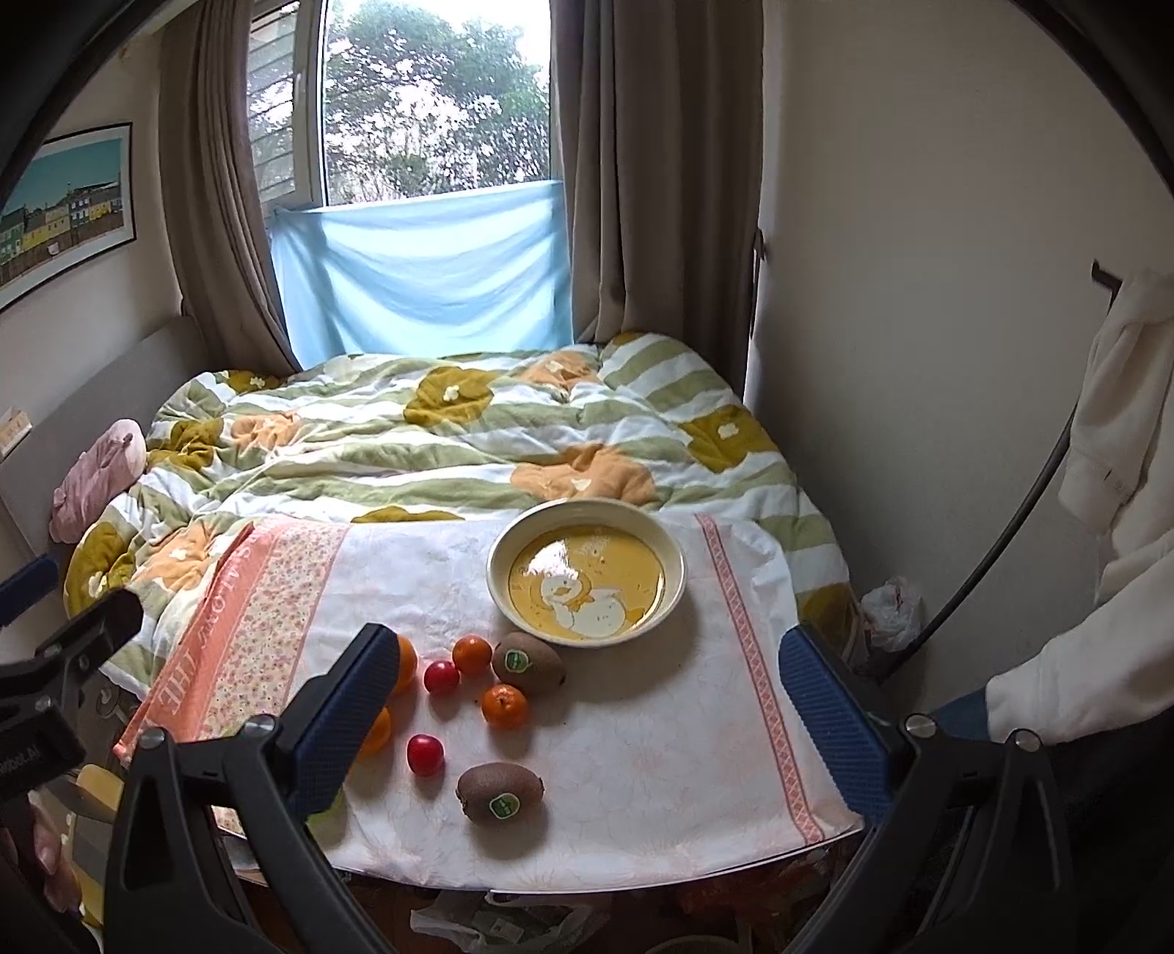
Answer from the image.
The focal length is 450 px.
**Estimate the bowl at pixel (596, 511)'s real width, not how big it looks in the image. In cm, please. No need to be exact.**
Best guess: 20 centimetres.

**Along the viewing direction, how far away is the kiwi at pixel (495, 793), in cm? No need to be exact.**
26 centimetres from the camera.

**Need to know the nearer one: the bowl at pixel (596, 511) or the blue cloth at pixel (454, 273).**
The bowl is the nearer one.

